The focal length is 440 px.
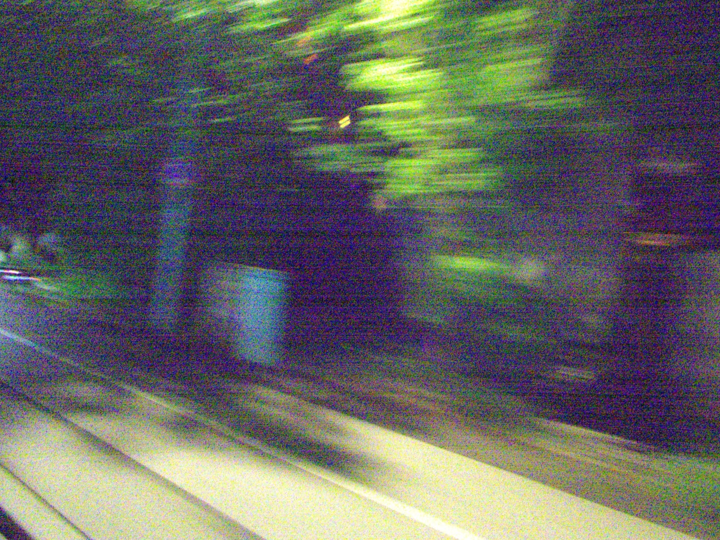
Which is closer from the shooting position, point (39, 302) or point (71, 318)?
point (71, 318)

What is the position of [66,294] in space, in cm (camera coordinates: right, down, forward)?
(-605, 50, 953)

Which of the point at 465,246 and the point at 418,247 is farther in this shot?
the point at 418,247

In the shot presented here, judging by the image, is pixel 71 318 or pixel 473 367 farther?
pixel 71 318

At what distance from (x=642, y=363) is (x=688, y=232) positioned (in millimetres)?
9982

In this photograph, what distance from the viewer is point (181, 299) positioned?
24.9 feet

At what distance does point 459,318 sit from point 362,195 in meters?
8.97

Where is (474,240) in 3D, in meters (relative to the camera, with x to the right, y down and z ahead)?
(1.38, -0.34, 5.25)

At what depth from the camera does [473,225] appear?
5.28 m

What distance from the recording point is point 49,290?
9.94 meters

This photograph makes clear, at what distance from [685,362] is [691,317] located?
0.57 metres

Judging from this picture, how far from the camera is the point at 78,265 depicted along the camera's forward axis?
8.22 metres

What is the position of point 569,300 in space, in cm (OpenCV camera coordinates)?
(652, 90, 1343)

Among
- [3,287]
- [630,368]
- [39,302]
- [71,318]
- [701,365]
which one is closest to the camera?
[701,365]

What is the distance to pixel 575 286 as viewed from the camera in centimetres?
1336

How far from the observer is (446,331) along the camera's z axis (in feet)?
17.5

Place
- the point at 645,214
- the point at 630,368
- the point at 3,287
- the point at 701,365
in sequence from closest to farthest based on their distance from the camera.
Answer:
the point at 701,365
the point at 630,368
the point at 3,287
the point at 645,214

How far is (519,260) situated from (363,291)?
17.2ft

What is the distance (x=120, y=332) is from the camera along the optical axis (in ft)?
22.2

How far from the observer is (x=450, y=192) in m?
5.46

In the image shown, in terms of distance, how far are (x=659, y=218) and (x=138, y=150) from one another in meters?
15.4

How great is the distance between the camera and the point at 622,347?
663cm

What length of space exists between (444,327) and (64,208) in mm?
7081
